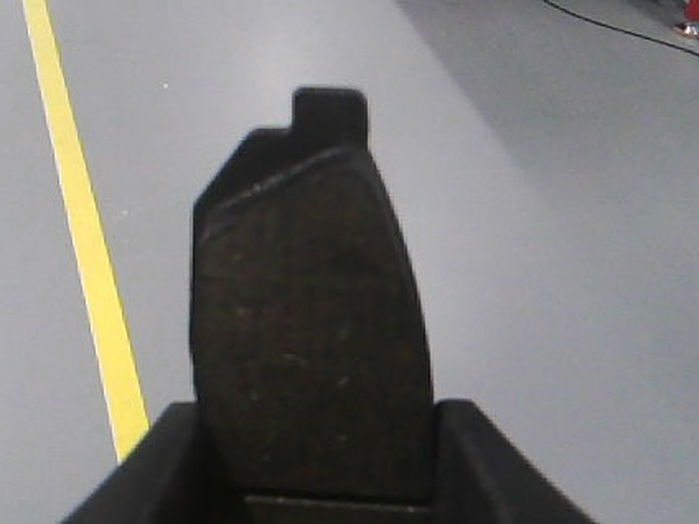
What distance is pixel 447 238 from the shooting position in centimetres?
171.1

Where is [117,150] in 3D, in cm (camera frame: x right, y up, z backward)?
(-49.1, 23.6, -170.6)

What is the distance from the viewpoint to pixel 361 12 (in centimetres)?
235.2

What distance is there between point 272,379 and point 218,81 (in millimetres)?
1922

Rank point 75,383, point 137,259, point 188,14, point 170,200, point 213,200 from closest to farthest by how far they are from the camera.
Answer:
point 213,200, point 75,383, point 137,259, point 170,200, point 188,14

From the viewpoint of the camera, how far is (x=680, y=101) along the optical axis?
7.516 ft

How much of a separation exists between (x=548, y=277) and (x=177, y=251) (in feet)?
2.455

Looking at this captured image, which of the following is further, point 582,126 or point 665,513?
point 582,126

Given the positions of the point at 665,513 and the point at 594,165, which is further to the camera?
the point at 594,165

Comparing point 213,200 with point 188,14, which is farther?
point 188,14

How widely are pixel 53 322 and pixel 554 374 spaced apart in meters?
0.887

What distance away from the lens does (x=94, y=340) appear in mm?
1347

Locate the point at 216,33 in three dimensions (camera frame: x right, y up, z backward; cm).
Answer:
(-34.9, 59.9, -211.9)

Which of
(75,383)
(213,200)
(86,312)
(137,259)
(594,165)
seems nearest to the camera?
(213,200)

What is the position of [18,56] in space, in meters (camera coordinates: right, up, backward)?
(-0.775, 0.481, -1.883)

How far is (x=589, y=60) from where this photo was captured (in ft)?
7.835

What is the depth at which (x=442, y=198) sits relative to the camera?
1.801 meters

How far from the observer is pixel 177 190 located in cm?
164.8

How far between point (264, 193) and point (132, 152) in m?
1.675

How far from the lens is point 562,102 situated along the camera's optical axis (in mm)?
2189

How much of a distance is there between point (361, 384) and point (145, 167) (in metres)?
1.640

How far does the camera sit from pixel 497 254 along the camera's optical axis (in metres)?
1.701

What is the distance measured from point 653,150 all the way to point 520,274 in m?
0.671
